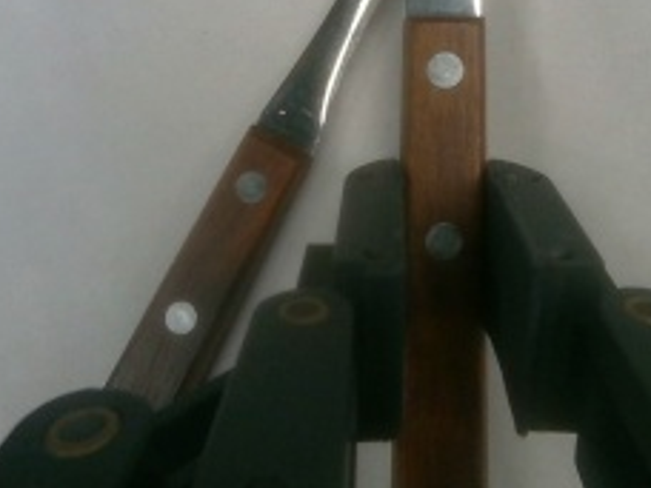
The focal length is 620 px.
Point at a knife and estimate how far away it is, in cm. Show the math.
Position in the image: (441, 440)
Endpoints: (406, 168), (481, 168)
Span in pixels = 481 - 406 = 75 px
Real span ~ 1.1 cm
Distance from the camera = focal length * real span / span in pixels = 620 * 1.1 / 75 = 9.1 cm
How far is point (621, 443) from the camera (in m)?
0.063
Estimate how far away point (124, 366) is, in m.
0.112
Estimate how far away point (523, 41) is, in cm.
12.5
